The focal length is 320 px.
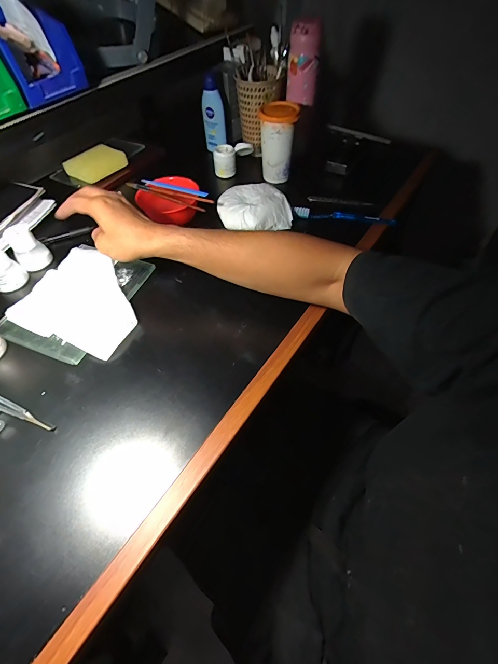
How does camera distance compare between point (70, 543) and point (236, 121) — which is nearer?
point (70, 543)

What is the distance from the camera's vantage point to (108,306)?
1.494 ft

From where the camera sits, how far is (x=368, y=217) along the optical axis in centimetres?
55.4

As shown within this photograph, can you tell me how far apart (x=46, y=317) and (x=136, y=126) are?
57.6 centimetres

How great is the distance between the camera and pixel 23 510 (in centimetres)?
32.4

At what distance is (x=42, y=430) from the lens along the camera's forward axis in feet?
1.215

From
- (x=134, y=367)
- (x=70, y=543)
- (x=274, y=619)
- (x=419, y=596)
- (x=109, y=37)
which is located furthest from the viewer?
(x=109, y=37)

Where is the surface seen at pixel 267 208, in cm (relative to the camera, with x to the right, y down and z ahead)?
(3.2, -21.3, 54.7)

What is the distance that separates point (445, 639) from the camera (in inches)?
8.76

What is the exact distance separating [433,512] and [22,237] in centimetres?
64.0

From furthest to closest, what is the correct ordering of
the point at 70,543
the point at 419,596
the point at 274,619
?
1. the point at 274,619
2. the point at 70,543
3. the point at 419,596

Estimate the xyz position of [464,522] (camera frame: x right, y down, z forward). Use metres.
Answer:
(0.168, 0.148, 0.246)

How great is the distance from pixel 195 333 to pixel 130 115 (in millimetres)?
637

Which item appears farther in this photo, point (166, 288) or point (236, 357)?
point (166, 288)

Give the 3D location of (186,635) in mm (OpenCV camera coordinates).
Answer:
(-172, 834, 869)

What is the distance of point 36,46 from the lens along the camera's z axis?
0.482 meters

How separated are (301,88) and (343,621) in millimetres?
874

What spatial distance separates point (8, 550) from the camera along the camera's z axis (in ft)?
0.992

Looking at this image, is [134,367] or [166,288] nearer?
[134,367]

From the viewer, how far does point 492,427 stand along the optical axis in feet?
0.778

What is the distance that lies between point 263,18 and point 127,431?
4.123 ft

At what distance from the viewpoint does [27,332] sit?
44.1cm

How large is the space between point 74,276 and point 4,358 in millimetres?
152
